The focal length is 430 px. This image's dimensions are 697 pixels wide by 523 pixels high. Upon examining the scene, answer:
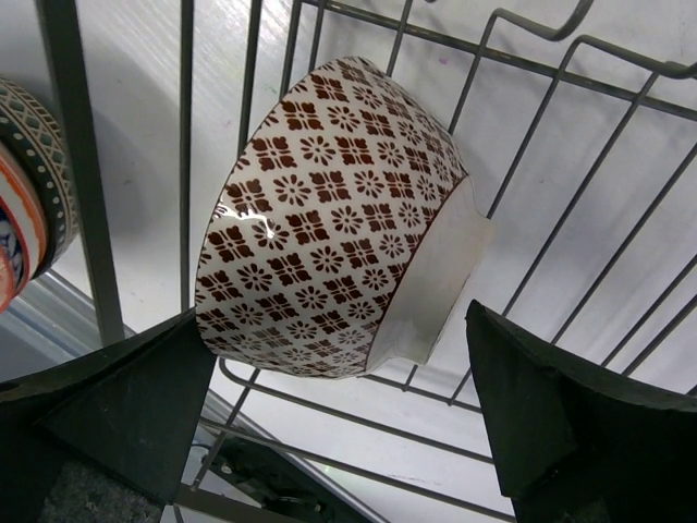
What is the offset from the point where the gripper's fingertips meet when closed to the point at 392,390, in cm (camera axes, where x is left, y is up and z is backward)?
(-3.0, -7.3, -15.0)

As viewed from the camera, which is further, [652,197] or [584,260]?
[584,260]

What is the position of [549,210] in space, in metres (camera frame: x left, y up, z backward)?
(-0.092, 0.023, -0.204)

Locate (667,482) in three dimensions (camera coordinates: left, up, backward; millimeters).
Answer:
(-40, -29, -55)

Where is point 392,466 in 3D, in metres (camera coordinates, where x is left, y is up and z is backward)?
(-0.030, -0.174, -0.358)

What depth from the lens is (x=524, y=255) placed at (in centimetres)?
21.9

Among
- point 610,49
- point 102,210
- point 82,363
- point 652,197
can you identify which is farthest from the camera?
point 652,197

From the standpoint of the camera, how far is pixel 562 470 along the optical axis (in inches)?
3.04

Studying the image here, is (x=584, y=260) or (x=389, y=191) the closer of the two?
(x=389, y=191)

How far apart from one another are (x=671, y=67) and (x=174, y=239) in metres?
0.257

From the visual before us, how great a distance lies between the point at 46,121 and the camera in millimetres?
193

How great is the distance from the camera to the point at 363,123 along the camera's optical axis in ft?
0.357

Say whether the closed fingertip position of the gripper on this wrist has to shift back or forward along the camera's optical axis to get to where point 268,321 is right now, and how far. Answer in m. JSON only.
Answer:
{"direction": "back", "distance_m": 0.039}

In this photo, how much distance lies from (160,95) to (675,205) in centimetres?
24.8

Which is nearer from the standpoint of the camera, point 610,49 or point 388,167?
point 388,167

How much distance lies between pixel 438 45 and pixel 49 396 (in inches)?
6.83

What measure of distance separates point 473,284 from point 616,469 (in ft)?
0.577

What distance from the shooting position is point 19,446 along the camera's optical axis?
63 mm

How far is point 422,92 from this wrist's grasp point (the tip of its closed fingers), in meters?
0.103

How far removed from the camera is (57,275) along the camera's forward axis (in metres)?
0.296

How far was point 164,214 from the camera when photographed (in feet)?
0.818

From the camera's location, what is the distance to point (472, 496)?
359 millimetres

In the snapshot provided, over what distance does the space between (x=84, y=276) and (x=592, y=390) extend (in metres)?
0.317

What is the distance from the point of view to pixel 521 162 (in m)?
0.194

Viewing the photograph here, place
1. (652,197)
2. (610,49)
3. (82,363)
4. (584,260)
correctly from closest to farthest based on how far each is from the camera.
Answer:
(82,363), (610,49), (652,197), (584,260)

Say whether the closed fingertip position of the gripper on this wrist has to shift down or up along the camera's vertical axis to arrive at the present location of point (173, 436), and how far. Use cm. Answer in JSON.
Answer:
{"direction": "down", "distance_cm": 2.9}

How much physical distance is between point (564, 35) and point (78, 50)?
159 mm
